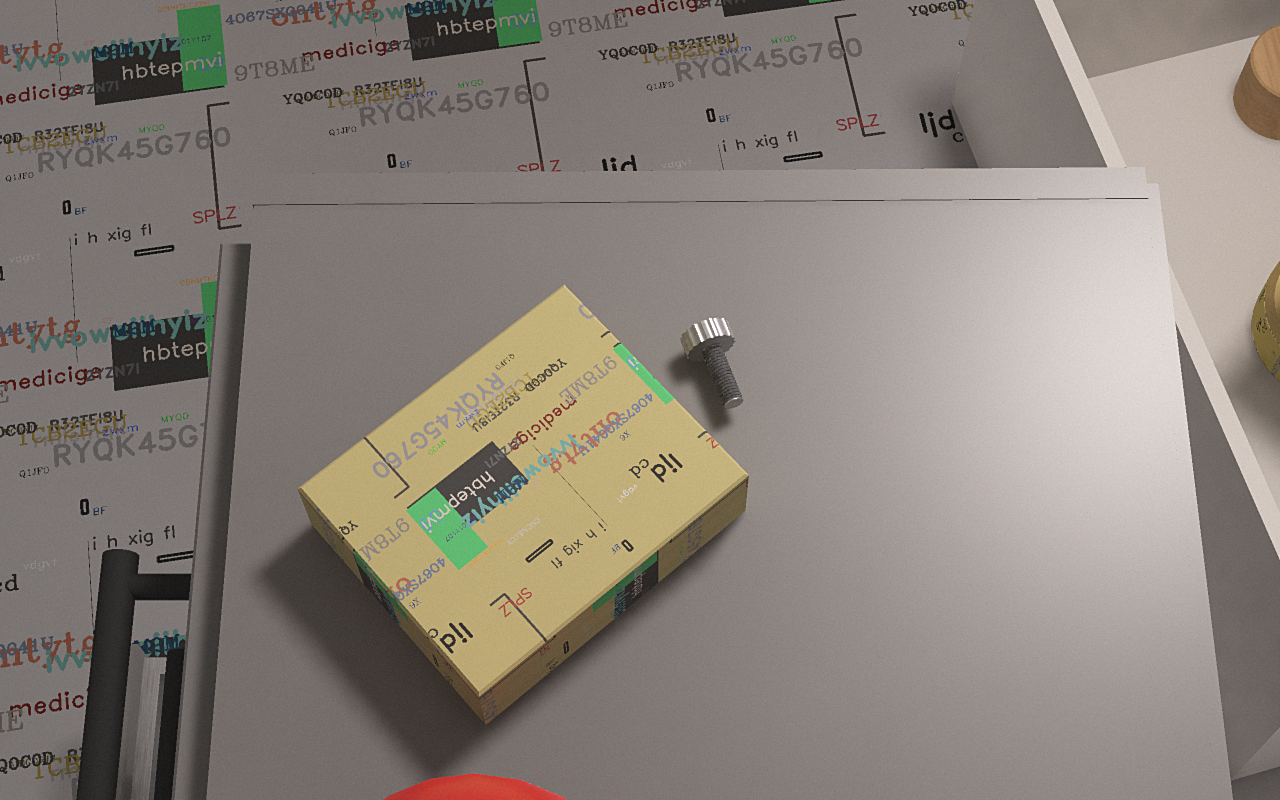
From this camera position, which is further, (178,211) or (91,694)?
(178,211)

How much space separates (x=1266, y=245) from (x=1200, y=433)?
9.42 inches

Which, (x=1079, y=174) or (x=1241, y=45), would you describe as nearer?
(x=1079, y=174)

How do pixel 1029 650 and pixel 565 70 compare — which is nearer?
pixel 1029 650

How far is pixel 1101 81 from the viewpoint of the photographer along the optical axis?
120.5 centimetres

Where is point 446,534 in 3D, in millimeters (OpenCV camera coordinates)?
(-50, 35, 559)

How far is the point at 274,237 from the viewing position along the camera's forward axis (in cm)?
62.7

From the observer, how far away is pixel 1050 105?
41.08 inches

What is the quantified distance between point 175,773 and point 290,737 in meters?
0.035

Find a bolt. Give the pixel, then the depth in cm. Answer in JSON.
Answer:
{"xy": [712, 351], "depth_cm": 60.0}

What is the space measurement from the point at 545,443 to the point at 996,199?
0.519ft

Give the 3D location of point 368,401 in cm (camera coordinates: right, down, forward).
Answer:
(-7.6, 0.0, 60.5)

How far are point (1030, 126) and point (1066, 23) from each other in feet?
0.312

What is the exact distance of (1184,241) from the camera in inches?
45.75

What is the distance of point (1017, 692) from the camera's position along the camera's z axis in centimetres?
56.8

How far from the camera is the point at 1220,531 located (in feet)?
3.174

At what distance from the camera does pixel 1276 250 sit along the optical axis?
1.159m

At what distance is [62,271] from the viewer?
1.162 m
